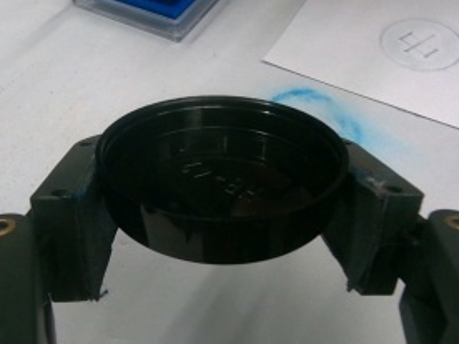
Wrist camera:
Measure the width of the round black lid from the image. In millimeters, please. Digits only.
58
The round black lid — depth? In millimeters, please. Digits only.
101
